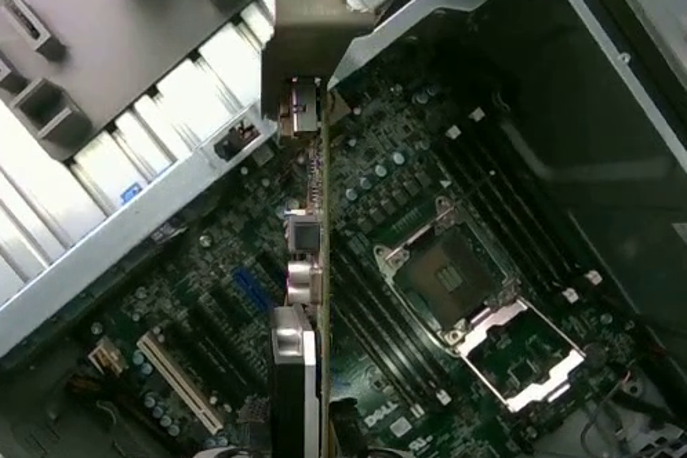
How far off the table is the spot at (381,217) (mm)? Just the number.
23
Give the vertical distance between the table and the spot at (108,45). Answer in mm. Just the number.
0
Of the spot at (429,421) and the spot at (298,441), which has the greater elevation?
spot at (298,441)
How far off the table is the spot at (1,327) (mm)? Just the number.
169
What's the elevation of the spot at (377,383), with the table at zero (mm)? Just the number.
18
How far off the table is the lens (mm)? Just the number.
404
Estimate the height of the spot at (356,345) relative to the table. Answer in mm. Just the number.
18
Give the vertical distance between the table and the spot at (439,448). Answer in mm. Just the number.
16
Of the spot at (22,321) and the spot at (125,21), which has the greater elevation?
spot at (22,321)
